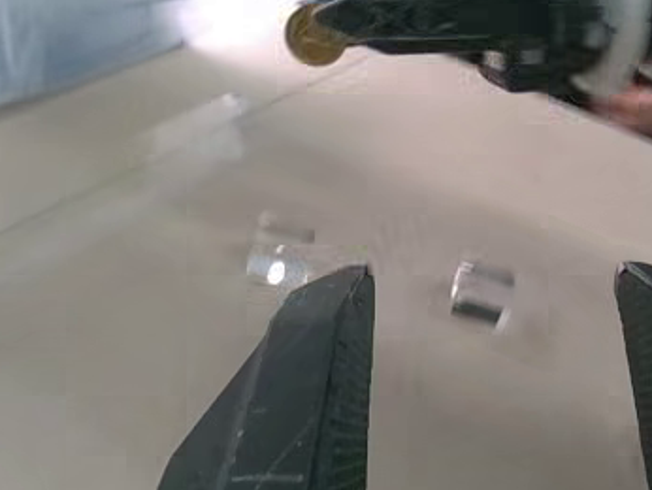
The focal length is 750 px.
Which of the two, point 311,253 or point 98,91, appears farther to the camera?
point 98,91

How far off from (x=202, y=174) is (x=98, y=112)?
0.078m

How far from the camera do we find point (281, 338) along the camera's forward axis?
77mm

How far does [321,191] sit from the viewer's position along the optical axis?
1.349 ft

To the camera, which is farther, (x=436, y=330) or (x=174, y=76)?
(x=174, y=76)

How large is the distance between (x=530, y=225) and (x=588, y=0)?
193 mm

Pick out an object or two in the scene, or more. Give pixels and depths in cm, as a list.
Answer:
- gold coin (311,32): 26.7 cm

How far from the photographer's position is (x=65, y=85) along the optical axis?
1.420ft

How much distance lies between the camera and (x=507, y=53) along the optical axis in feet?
0.862

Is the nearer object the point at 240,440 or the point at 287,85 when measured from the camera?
the point at 240,440

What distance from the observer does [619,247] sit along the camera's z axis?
434 millimetres

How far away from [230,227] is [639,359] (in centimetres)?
28.6

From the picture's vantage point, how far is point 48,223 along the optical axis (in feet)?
1.112

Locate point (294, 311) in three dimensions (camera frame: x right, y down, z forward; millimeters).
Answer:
(-3, 7, 82)

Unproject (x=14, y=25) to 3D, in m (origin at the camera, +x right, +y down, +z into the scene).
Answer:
(-0.150, -0.106, 0.382)

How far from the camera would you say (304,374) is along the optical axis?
0.071 metres

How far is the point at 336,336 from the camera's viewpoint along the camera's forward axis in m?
0.076

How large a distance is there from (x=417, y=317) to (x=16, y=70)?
23.6 centimetres
